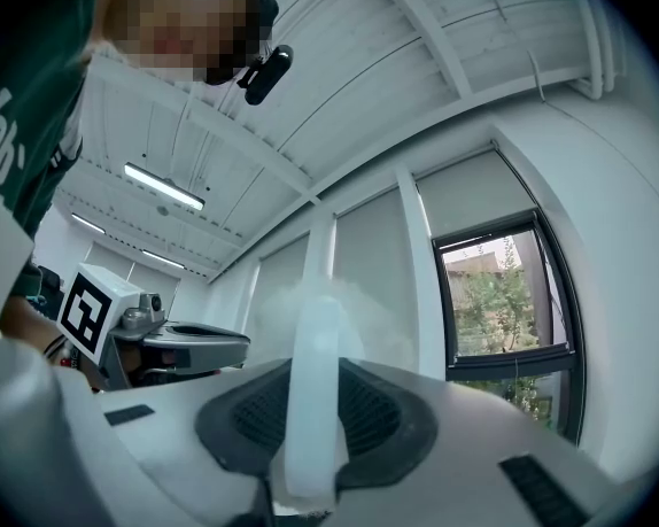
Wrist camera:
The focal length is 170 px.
Compute the depth of the surface at (300, 250) in camera coordinates.

2.01 m.

Determine whether the surface at (209, 260) or the surface at (327, 150) is closer to the camera.

The surface at (327, 150).

What distance is the surface at (237, 242) from the camera at?

2.67 m.

From the camera, how far is the surface at (431, 186)?

1.14 m.

